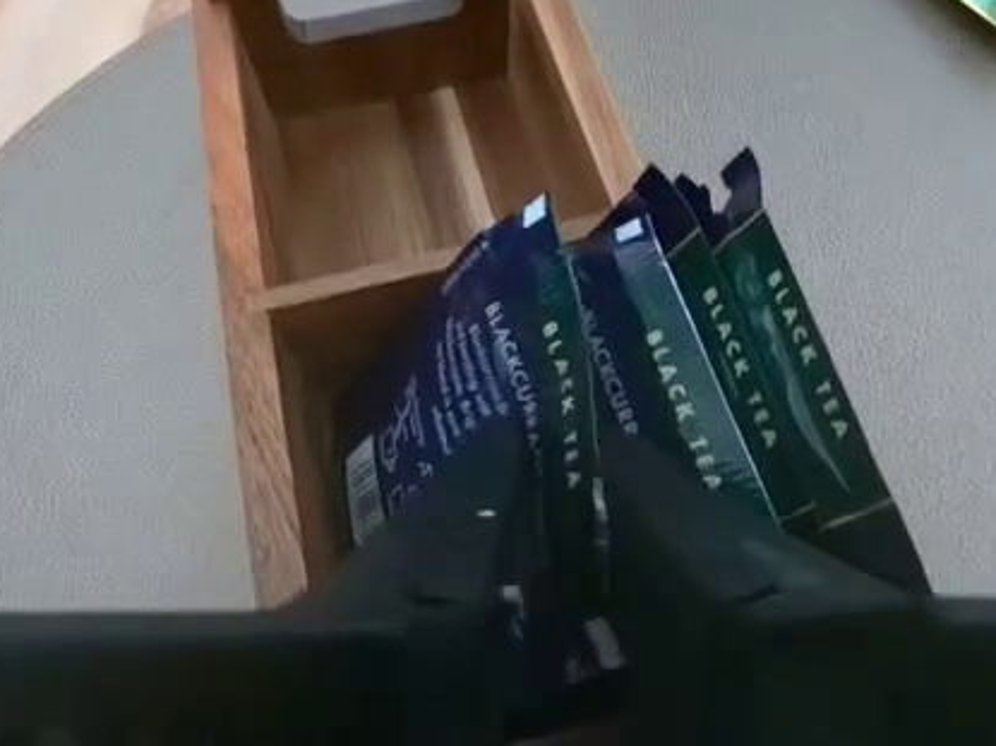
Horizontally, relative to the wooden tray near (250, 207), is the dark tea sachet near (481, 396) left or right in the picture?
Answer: right
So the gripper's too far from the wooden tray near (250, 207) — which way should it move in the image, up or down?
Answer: up
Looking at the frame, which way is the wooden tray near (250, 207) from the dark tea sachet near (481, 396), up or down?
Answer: up
